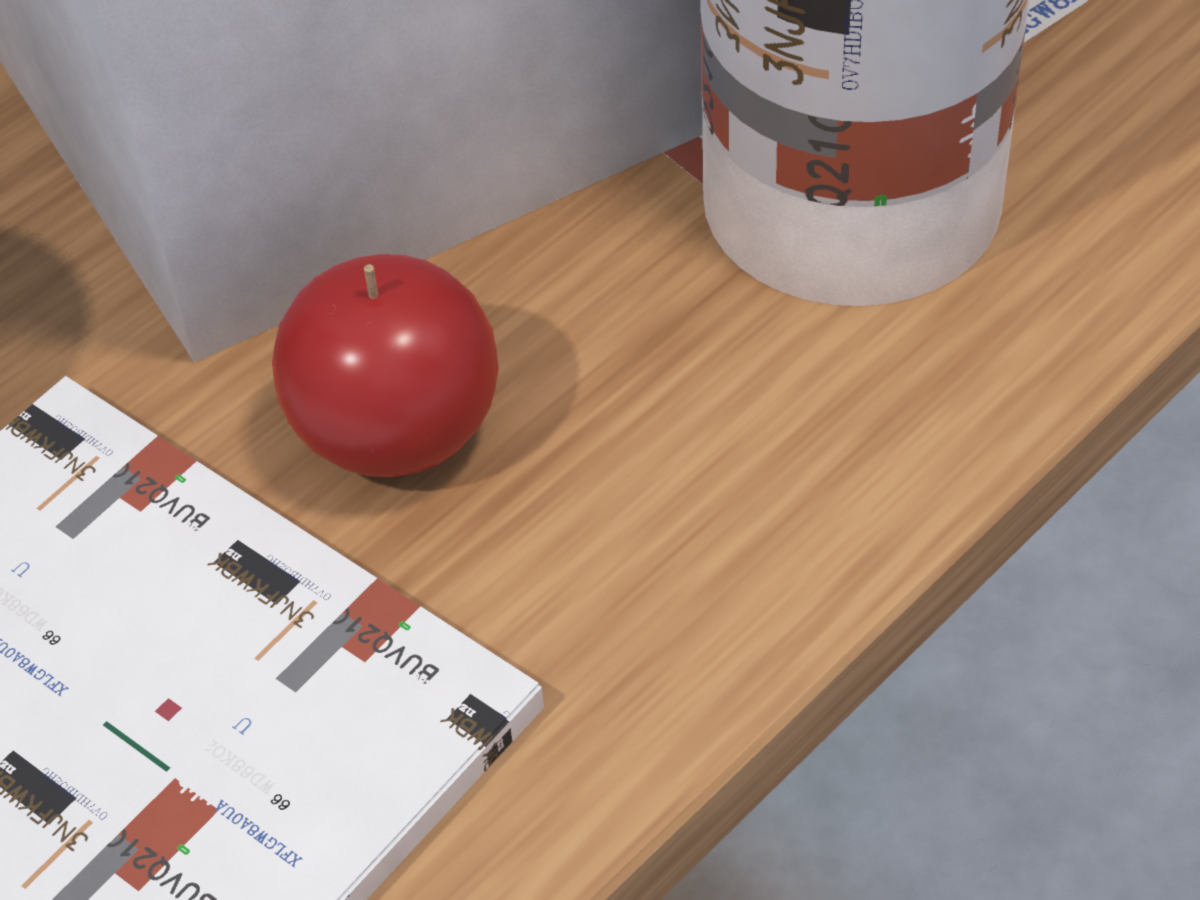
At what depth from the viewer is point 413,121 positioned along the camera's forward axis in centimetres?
64.6

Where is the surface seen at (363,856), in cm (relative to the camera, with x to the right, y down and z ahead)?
(-5.6, 9.6, 55.3)

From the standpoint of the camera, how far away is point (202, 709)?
0.58 meters

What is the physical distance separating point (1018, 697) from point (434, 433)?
2.810 feet

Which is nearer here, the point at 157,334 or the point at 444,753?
the point at 444,753

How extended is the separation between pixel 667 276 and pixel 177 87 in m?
0.16

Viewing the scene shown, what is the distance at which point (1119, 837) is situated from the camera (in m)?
1.34

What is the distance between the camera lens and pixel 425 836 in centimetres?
56.8

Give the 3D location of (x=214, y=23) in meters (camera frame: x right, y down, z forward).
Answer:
(-0.096, -0.106, 0.586)

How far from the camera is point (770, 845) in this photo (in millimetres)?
1343

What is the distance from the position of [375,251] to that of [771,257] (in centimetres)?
11.3

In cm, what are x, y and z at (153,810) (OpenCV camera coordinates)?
(-10.7, 8.6, 56.3)

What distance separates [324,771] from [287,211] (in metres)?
0.16

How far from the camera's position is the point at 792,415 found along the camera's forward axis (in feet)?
2.12

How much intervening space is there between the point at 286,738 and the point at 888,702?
866mm

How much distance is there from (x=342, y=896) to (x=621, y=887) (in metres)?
0.07

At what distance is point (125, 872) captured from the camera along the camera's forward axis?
553mm

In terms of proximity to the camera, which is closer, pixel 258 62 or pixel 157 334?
pixel 258 62

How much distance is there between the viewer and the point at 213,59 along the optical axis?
59.4cm

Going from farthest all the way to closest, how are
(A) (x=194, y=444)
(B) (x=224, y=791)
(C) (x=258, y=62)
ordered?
(A) (x=194, y=444) → (C) (x=258, y=62) → (B) (x=224, y=791)

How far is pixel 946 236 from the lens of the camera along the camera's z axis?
0.66m

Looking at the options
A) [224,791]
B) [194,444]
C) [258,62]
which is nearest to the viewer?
[224,791]

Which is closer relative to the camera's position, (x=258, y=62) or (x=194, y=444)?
(x=258, y=62)
